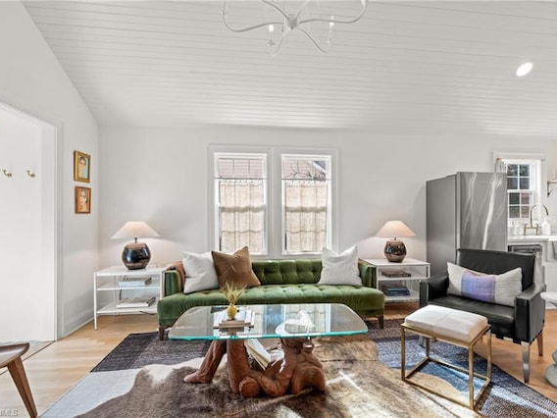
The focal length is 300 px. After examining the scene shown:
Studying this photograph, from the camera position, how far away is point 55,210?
3120 mm

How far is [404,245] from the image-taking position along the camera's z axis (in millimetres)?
3995

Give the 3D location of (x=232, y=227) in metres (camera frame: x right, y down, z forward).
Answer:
(-0.63, 0.25, 4.20)

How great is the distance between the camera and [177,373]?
2378mm

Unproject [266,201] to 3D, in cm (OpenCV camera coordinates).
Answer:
(-16, -10, 420)

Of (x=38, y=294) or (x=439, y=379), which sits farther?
(x=38, y=294)

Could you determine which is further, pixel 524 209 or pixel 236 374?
pixel 524 209

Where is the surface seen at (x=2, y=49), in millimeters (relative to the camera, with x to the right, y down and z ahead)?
(-2213, -1279, 2510)

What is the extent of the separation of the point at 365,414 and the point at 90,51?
387cm

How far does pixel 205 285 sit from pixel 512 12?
4.06 meters

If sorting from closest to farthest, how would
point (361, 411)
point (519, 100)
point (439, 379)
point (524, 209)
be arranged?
point (361, 411) < point (439, 379) < point (519, 100) < point (524, 209)

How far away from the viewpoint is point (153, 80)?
11.0 ft

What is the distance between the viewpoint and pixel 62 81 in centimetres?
324

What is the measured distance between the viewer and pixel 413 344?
280 cm

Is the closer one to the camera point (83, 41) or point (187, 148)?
point (83, 41)

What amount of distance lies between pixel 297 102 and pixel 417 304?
3168 millimetres

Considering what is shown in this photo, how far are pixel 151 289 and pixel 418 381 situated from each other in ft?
10.6

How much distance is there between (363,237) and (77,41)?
13.0ft

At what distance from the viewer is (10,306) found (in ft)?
10.2

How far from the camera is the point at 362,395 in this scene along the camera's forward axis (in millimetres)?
2013

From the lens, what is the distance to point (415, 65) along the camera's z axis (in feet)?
10.8

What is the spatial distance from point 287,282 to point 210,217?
4.45 feet

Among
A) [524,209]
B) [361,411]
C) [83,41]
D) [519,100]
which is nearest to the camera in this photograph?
[361,411]
